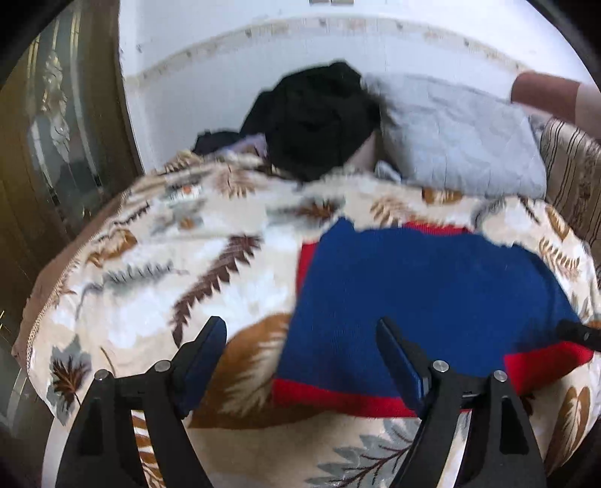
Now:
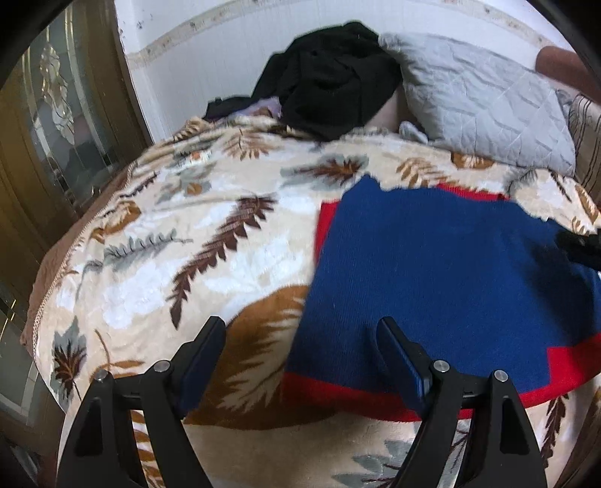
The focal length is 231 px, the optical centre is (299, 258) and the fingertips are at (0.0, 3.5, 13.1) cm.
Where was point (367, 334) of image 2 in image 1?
[346, 349]
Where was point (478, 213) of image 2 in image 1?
[444, 246]
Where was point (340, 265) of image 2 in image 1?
[318, 297]
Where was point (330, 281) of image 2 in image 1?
[311, 308]
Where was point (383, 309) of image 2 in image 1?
[358, 331]
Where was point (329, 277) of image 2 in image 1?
[310, 305]
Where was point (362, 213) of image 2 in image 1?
[339, 250]
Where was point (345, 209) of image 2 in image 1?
[323, 248]
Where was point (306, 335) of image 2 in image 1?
[292, 350]
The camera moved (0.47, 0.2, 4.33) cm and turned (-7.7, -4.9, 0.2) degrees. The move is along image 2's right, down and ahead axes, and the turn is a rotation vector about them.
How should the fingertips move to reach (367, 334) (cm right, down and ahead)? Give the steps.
In image 1: (346, 349)
Lens distortion: too large to triangulate
Depth by eye ≈ 13.4 cm
Right of the camera ≈ 4.2 cm
Down from the camera ≈ 4.7 cm
From the fingertips = (right, down, depth) - fingertips = (4.2, 4.7, 13.4) - (0.0, 3.5, 13.1) = (4.2, 1.2, 0.3) cm
Would closing now pinch that exact spot? maybe
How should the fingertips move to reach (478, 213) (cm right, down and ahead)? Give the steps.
In image 1: (444, 246)
Lens distortion: too large to triangulate
Depth by eye ≈ 20.8 cm
Right of the camera ≈ 21.1 cm
Down from the camera ≈ -5.3 cm
From the fingertips = (right, down, depth) - fingertips = (21.1, -5.3, 20.8) - (0.0, 3.5, 13.1) = (21.1, -8.8, 7.7) cm
Would closing now pinch that exact spot? no
